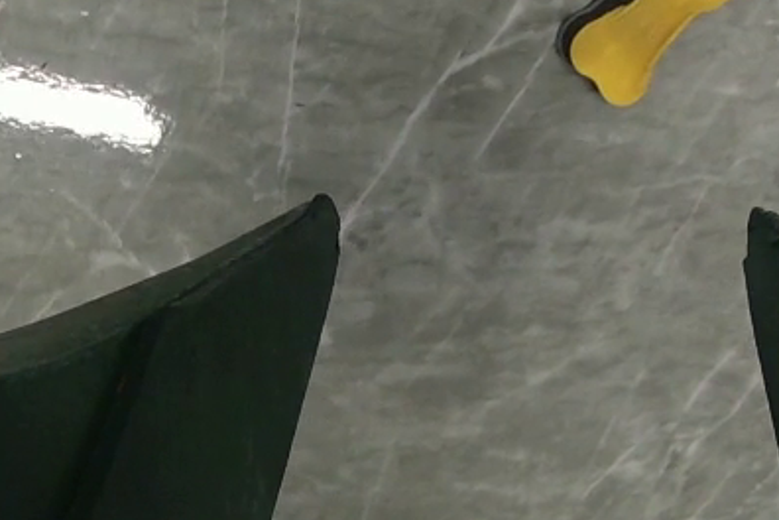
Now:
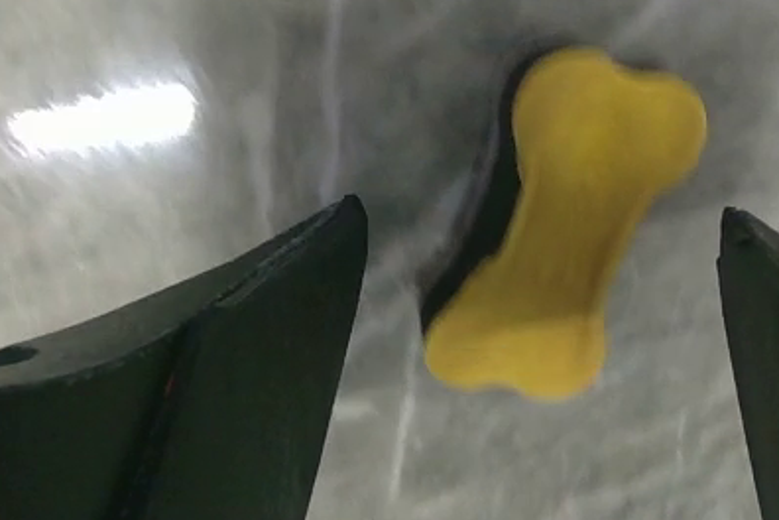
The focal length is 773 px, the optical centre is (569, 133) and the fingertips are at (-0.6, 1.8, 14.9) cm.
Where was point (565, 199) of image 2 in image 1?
out of view
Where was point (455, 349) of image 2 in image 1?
[587, 43]
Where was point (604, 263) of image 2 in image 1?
[667, 36]
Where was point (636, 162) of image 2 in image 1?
out of view
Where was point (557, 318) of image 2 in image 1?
[637, 53]
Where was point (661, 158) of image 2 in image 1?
out of view
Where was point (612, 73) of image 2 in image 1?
out of view
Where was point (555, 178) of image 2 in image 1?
out of view
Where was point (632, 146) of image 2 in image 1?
out of view
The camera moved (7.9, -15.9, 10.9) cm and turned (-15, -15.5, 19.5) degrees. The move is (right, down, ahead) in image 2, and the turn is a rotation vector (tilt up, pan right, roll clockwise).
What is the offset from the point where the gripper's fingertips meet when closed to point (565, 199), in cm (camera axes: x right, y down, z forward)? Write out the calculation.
Match in image 1: out of view, so can't triangulate
Estimated depth: about 14.2 cm
Right of the camera = (x - centre x) * depth / focal length = (565 - 569) * 14.2 / 773 = -0.1 cm
Down from the camera = (y - centre y) * depth / focal length = (199 - 133) * 14.2 / 773 = 1.2 cm
From the fingertips = (right, down, depth) - fingertips = (-0.1, 1.2, 14.2) - (-0.6, 1.8, 14.9) = (0.5, -0.6, -0.7) cm
Between the fingers? yes
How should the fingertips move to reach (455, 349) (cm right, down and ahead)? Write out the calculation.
Match in image 1: (587, 43)
Lens distortion: small
Corrected for the turn = (587, 43) rotated by (15, 15.5, -19.5) degrees = (736, -218)
Disparity in y = -218 - 349 = -567 px
Pixels from centre = -218 - 133 = -351 px
Depth = (focal length * move down - pixels from centre * move ahead) / disparity = (773 * (-15.9) - (-351) * 10.9) / (-567) = (-12290.7 - (-3825.9)) / (-567) = -8464.8 / (-567) = 14.9 cm
Right of the camera = (x - centre x) * depth / focal length = (455 - 569) * 14.9 / 773 = -2.2 cm
Down from the camera = (y - centre y) * depth / focal length = (349 - 133) * 14.9 / 773 = 4.2 cm
From the fingertips = (right, down, depth) - fingertips = (-2.2, 4.2, 14.9) - (-0.6, 1.8, 14.9) = (-1.6, 2.4, 0.0) cm
Between the fingers? maybe
